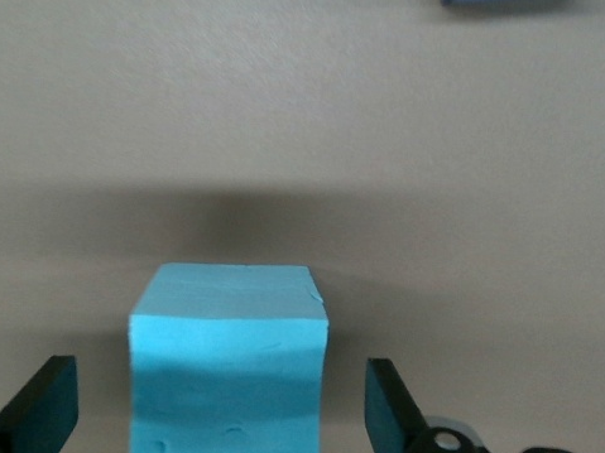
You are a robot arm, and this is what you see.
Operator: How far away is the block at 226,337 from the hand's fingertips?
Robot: The gap is 2.2 cm.
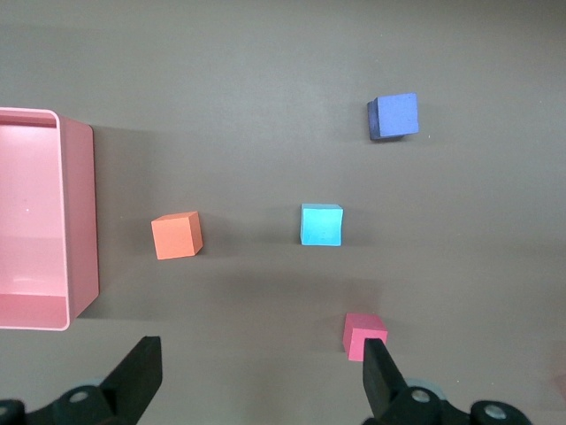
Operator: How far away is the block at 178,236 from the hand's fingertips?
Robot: The gap is 40.0 cm.
